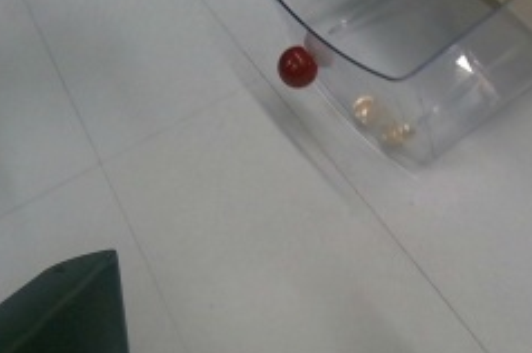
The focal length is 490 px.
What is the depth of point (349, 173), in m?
0.212
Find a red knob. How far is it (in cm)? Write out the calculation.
Pixel: (296, 63)
Edges: (283, 54), (311, 82)
Apparent size = √((311 − 283)² + (82 − 54)²) = 40 px
Real size ≈ 1.6 cm
Depth = focal length × real size / apparent size = 490 × 1.6 / 40 = 19.6 cm
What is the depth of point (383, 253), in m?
0.192
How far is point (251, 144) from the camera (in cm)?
22.8
